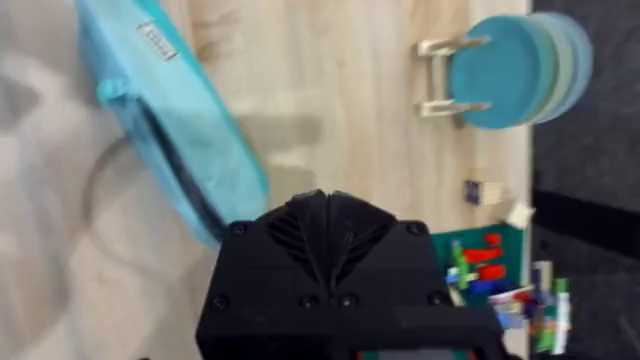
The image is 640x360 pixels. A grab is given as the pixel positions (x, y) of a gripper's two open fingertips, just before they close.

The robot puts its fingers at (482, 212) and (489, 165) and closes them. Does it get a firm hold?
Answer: Yes

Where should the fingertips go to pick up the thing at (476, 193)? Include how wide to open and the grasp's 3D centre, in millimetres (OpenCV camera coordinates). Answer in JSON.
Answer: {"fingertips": [[472, 211], [484, 171]], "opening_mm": 54, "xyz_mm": [196, 21, 465]}

